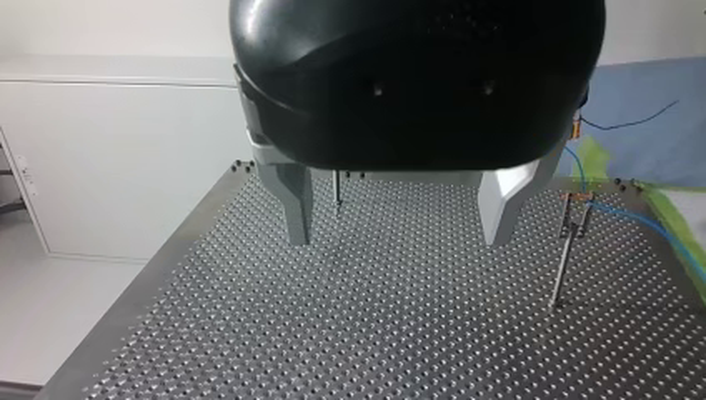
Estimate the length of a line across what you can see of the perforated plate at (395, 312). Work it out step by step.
True size ≈ 73.8 cm
Edge pixels: (155, 288), (681, 288)
Apparent size = 681 - 155 = 526 px
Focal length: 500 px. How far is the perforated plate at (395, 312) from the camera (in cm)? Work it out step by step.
Depth = focal length · true size / apparent size = 500 · 73.8 / 526 = 70.2 cm
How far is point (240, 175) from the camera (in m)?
1.033
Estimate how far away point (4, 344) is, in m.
1.625
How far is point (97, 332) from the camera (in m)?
0.642
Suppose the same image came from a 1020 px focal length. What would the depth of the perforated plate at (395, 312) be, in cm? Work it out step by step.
Depth = focal length · true size / apparent size = 1020 · 73.8 / 526 = 143.1 cm
